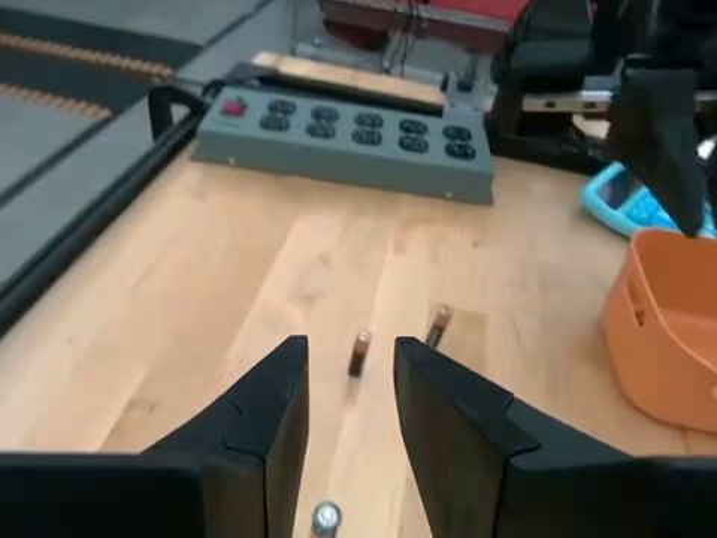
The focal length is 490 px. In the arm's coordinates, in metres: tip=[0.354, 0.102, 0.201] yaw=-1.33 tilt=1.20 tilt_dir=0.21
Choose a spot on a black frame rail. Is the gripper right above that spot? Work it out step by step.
Black frame rail: at (29, 299)
Where the gripper would land: below the picture
Error right in the picture ≈ -0.217 m
Error up in the picture ≈ 0.193 m
Picture right, in the arm's axes = (cos(yaw), sin(yaw)) = (cos(-1.33), sin(-1.33)) = (0.238, -0.971)
Picture up, in the arm's axes = (-sin(yaw), cos(yaw)) = (0.971, 0.238)
Move = error right × picture right + error up × picture up = -0.217 × (0.238, -0.971) + 0.193 × (0.971, 0.238) = (0.136, 0.257) m
Target = tip + move = (0.354, 0.102) + (0.136, 0.257) = (0.490, 0.359) m
Length of the move = √(0.136² + 0.257²) = 0.291 m
Lined up (within 0.02 m)? 0.291 ≥ 0.02, so no
